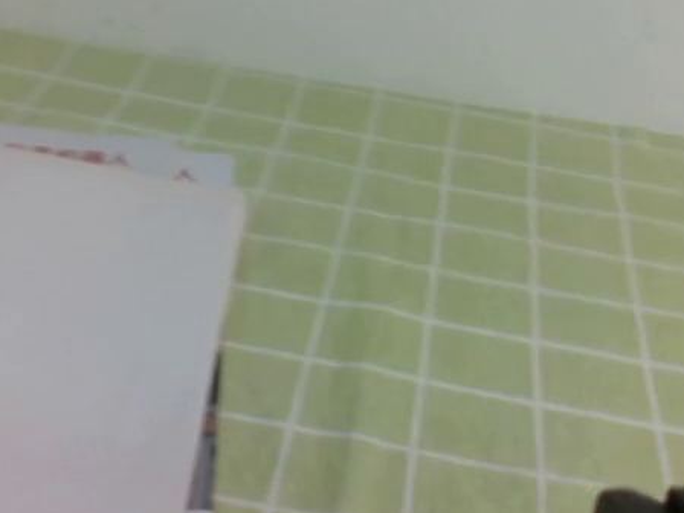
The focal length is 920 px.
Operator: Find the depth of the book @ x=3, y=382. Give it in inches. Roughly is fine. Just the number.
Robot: 13
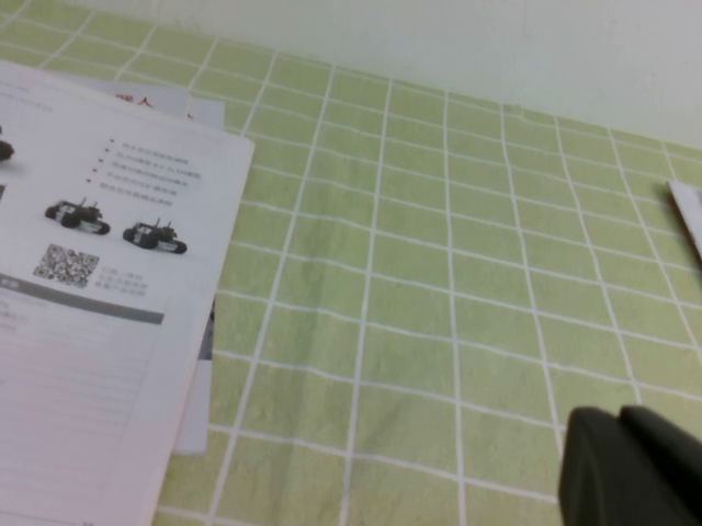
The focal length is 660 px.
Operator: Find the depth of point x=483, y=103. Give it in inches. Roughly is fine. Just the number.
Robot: 22
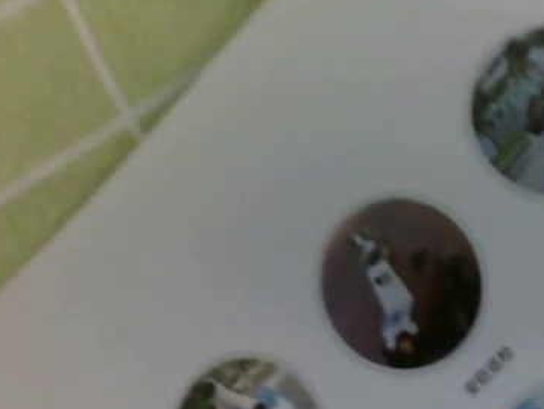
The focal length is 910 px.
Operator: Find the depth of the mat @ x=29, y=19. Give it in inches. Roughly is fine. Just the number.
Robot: 10
